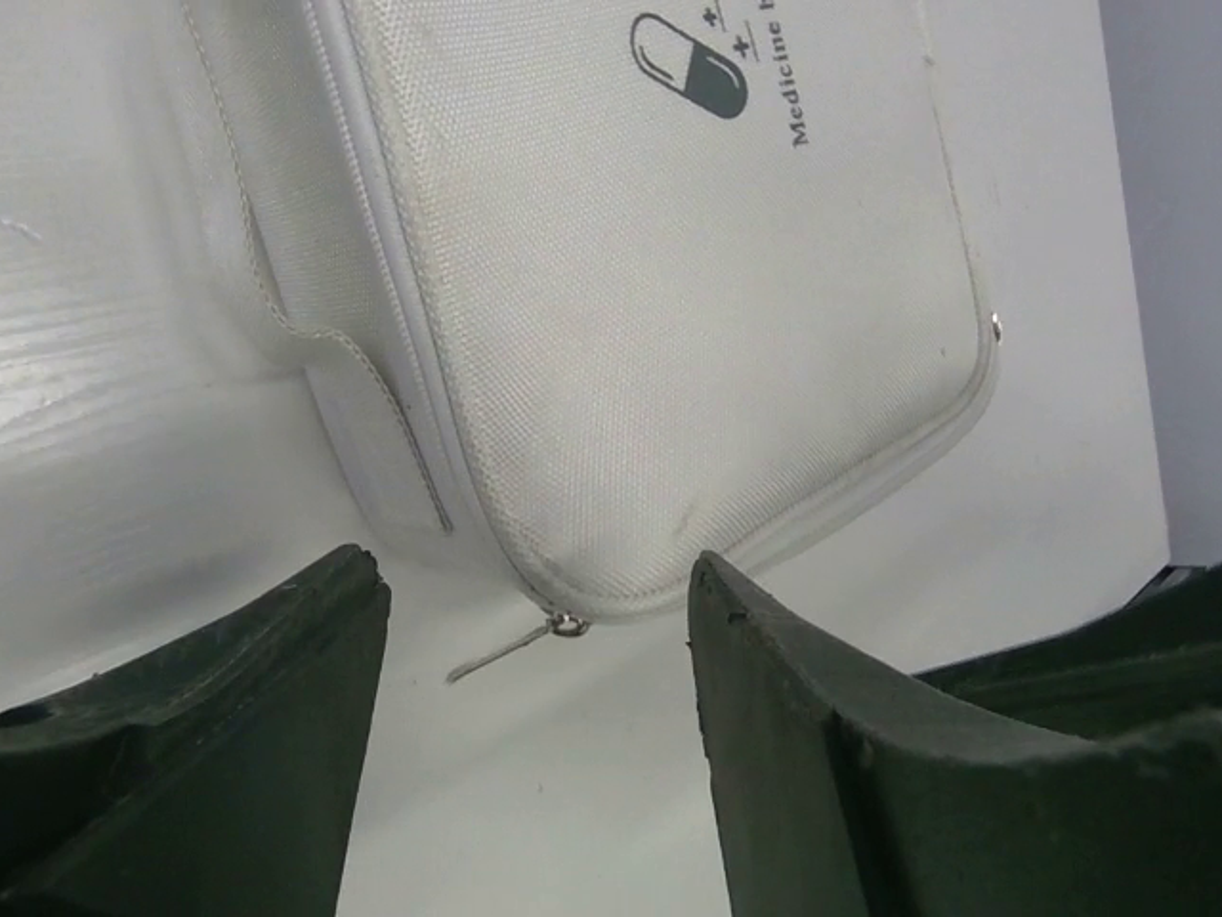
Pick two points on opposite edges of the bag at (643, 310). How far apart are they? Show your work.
Actual size ≈ 25.6 cm
Edges: (233, 310), (986, 310)
Size in pixels = 986 - 233 = 753 px
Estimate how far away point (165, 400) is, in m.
0.223
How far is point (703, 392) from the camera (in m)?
0.211
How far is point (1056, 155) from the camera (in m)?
0.531
